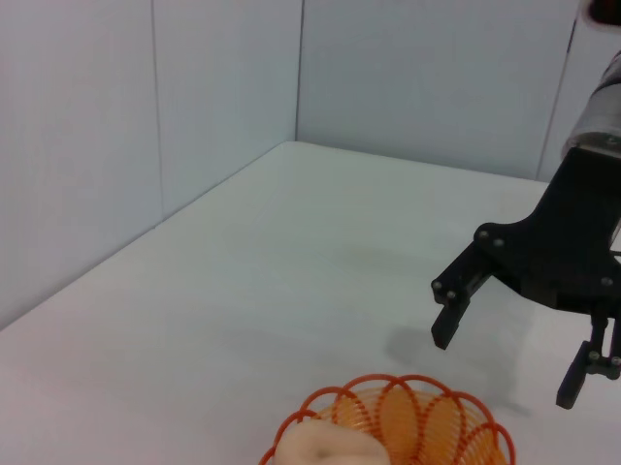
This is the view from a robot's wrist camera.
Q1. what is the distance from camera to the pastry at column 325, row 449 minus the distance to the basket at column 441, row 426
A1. Around -0.056 m, I think.

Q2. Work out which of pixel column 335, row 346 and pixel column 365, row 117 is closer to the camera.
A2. Pixel column 335, row 346, it seems.

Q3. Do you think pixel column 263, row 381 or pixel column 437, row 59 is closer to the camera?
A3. Going with pixel column 263, row 381.

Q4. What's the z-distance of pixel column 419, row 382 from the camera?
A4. 0.394 m or so.

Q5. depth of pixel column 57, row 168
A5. It's 0.506 m away.

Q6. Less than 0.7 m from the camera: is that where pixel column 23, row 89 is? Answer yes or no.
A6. yes

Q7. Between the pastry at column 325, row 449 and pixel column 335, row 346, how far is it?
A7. Roughly 0.184 m in a straight line.

